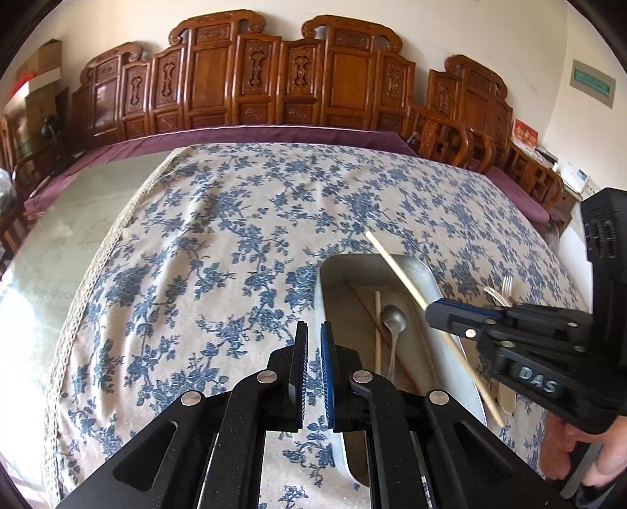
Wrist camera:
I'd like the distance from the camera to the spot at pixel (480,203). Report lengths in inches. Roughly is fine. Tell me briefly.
The depth of the spot at pixel (480,203) is 20 in.
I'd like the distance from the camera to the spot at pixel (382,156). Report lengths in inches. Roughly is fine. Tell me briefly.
The depth of the spot at pixel (382,156) is 24 in.
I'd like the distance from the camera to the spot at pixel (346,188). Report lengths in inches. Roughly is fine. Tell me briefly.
The depth of the spot at pixel (346,188) is 18 in.
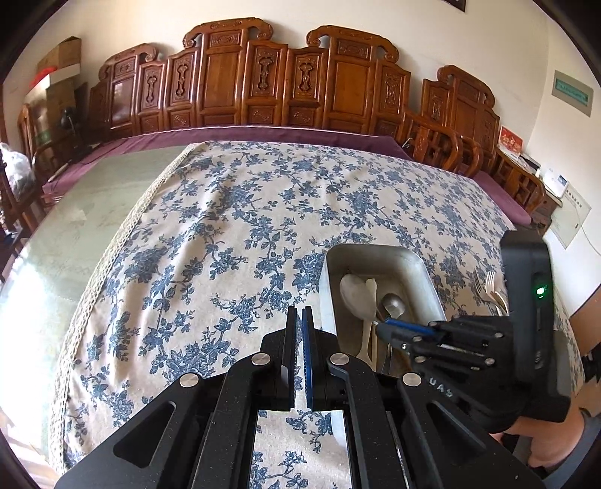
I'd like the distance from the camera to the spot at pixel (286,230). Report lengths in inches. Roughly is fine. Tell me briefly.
The depth of the spot at pixel (286,230) is 14 in.
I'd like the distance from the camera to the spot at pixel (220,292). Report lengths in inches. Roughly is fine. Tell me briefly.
The depth of the spot at pixel (220,292) is 10 in.
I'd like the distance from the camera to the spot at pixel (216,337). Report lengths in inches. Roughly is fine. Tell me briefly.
The depth of the spot at pixel (216,337) is 9 in.
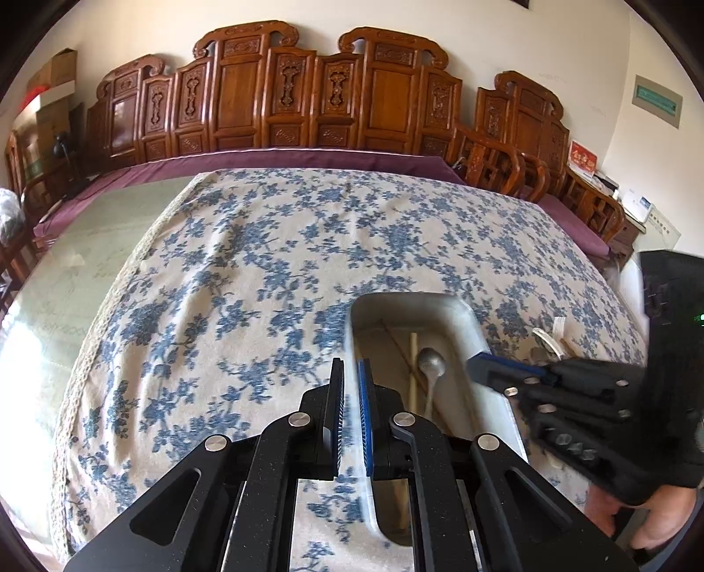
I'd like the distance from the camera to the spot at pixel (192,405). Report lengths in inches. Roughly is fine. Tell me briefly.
The depth of the spot at pixel (192,405) is 8 in.
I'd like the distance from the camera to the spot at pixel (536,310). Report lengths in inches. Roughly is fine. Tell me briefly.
The depth of the spot at pixel (536,310) is 13 in.
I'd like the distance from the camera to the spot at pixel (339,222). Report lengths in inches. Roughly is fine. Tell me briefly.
The depth of the spot at pixel (339,222) is 17 in.
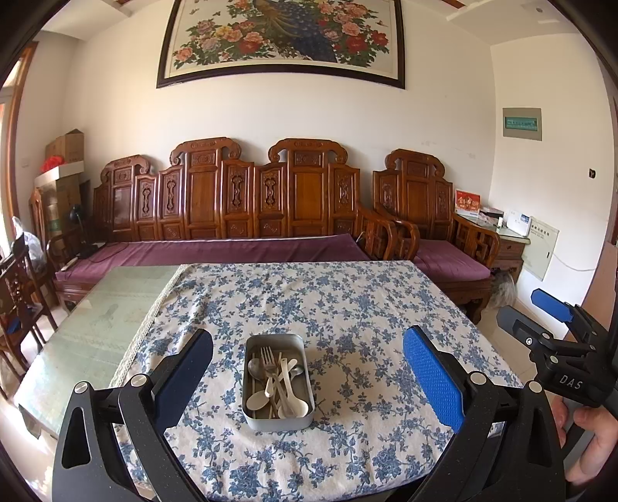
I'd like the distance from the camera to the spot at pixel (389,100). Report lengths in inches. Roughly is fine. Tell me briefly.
The depth of the spot at pixel (389,100) is 54 in.
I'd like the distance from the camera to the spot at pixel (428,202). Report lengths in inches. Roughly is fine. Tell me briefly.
The depth of the spot at pixel (428,202) is 63 in.
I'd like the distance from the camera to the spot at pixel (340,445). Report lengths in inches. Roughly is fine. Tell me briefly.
The depth of the spot at pixel (340,445) is 13 in.
